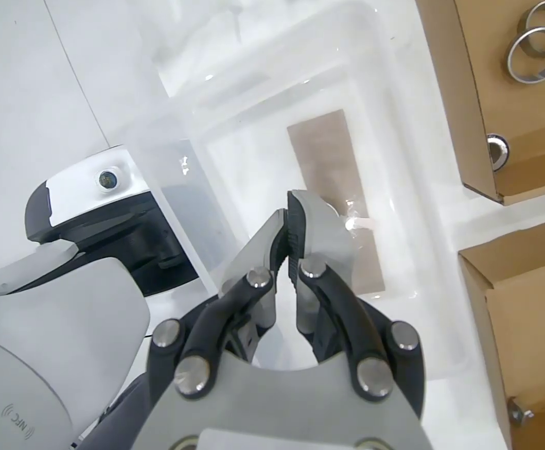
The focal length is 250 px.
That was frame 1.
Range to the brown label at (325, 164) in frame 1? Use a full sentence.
In camera coordinates, the brown label at (325, 164) in frame 1 has a depth of 25.8 centimeters.
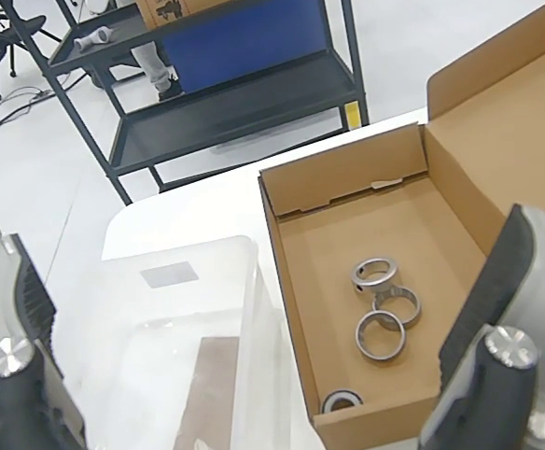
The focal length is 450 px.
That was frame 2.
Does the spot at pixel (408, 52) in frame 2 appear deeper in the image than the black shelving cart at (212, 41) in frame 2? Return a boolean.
True
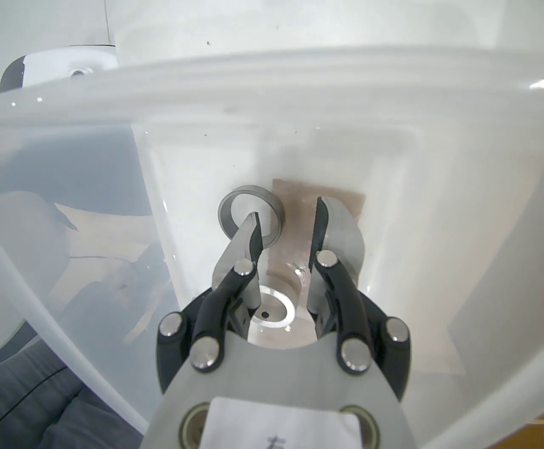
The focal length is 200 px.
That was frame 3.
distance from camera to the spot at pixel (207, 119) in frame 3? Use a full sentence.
The spot at pixel (207, 119) in frame 3 is at a depth of 12.2 centimeters.
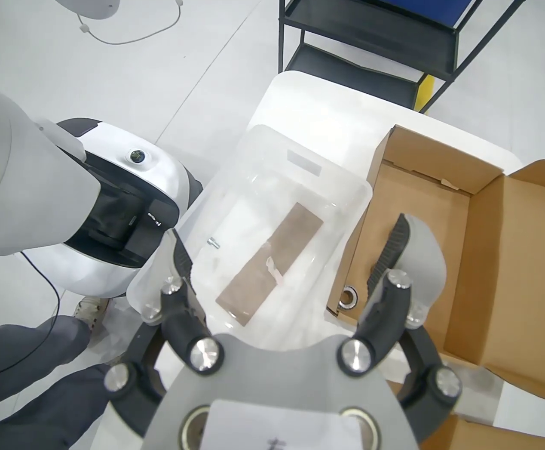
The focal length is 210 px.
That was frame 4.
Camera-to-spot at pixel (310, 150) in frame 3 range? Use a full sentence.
The spot at pixel (310, 150) in frame 3 has a depth from the camera of 12.1 centimeters.
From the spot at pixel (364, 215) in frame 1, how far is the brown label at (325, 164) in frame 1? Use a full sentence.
The 3D distance between the spot at pixel (364, 215) in frame 1 and the brown label at (325, 164) in frame 1 comes to 7.1 centimeters.
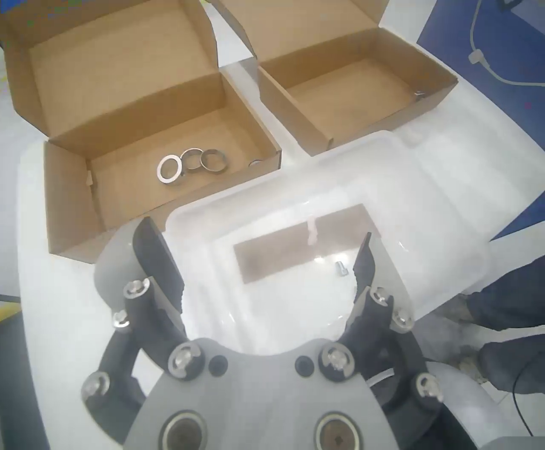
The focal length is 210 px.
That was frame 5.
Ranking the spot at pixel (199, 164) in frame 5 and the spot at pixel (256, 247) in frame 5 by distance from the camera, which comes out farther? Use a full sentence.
Of the spot at pixel (199, 164) in frame 5 and the spot at pixel (256, 247) in frame 5, the one farther from the camera is the spot at pixel (199, 164) in frame 5.
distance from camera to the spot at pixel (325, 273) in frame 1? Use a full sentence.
The spot at pixel (325, 273) in frame 1 has a depth from the camera of 8.7 centimeters.
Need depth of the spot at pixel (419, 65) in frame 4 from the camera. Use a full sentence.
The spot at pixel (419, 65) in frame 4 lies at roughly 80.6 centimeters from the camera.
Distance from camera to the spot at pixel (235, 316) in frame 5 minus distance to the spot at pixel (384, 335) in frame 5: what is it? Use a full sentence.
Depth-wise, the spot at pixel (235, 316) in frame 5 exceeds the spot at pixel (384, 335) in frame 5 by 19.9 centimeters.
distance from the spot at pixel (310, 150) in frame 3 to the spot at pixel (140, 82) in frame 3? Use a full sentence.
The direct distance between the spot at pixel (310, 150) in frame 3 and the spot at pixel (140, 82) in frame 3 works out to 11.1 centimeters.
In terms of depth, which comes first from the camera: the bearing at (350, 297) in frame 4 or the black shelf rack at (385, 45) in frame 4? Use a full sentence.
Comparing the bearing at (350, 297) in frame 4 and the black shelf rack at (385, 45) in frame 4, the smaller distance from the camera belongs to the bearing.
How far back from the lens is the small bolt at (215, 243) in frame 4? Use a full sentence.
The z-distance from the camera to the small bolt at (215, 243) in frame 4 is 35.6 centimeters.
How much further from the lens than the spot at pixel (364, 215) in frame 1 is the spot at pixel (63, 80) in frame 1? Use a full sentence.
The additional distance from the camera to the spot at pixel (63, 80) in frame 1, beyond the spot at pixel (364, 215) in frame 1, is 73.7 centimeters.
